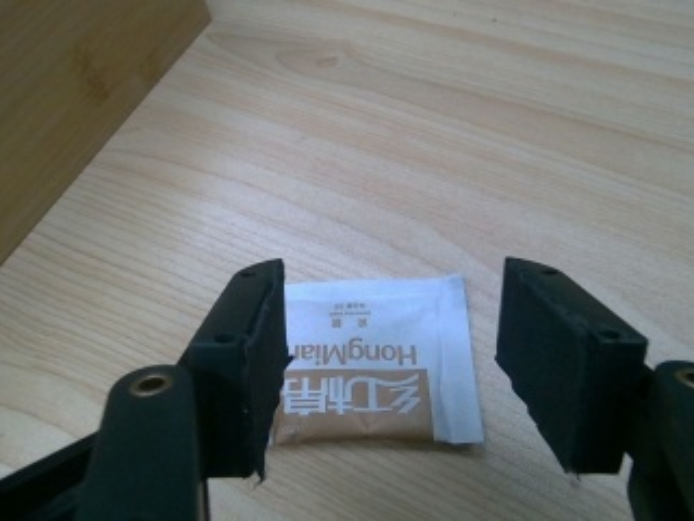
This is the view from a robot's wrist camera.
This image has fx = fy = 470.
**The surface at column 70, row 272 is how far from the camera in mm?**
164

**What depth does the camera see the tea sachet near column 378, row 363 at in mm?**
138

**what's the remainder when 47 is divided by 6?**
5

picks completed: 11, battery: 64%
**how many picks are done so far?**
11 picks

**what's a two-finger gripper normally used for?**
Grasping and holding objects

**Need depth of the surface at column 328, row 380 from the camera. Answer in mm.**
135

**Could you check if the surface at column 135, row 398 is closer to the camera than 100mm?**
Yes.

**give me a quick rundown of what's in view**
A small paper packet printed with HongMian and Chinese characters lies upside down on a light wood-grain surface. Two dark gripper fingers are open on either side of it. There's a wooden panel or edge in the top left corner.

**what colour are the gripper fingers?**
Black

